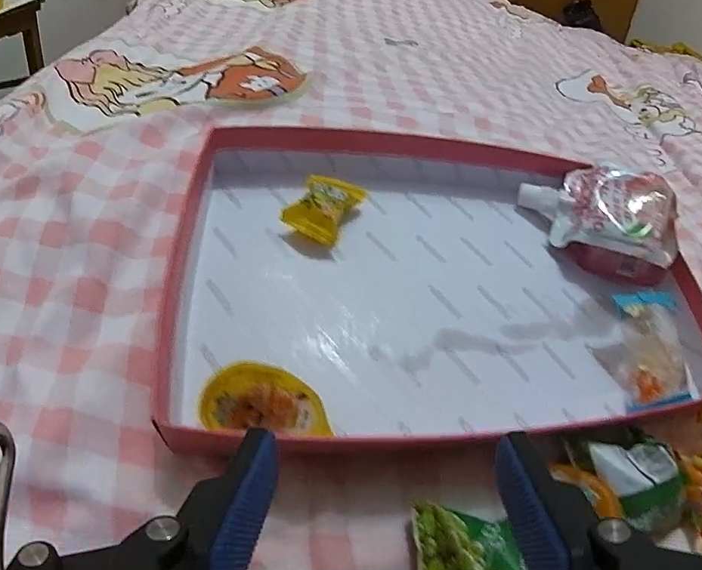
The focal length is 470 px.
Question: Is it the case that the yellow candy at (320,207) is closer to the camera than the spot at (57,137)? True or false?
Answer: True

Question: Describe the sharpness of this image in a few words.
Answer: Somewhat soft and grainy

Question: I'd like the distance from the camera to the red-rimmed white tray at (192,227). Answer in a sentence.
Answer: The distance from the camera to the red-rimmed white tray at (192,227) is 21.0 cm.

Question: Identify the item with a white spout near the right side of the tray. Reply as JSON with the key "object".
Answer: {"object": "spouted pouch"}

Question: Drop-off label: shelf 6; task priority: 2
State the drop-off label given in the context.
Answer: The drop-off label is shelf 6.

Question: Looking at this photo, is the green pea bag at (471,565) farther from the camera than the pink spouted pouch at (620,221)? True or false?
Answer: False

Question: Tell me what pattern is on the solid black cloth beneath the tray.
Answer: The cloth is pink and white checked, not black.

